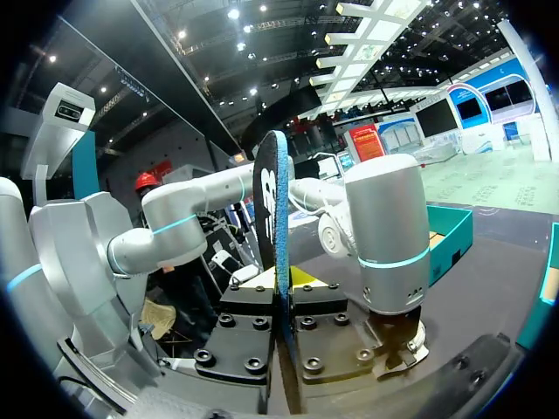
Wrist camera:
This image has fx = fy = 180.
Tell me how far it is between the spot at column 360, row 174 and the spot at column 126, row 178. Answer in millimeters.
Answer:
8244mm
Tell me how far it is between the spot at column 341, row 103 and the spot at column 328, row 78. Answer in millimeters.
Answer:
1551mm
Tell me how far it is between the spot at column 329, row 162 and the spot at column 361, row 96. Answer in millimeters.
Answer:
3560mm
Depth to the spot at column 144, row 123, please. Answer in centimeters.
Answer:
510.2cm
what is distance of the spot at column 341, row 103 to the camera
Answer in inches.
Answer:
284.5in
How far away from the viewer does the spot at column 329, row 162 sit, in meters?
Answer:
7.473m
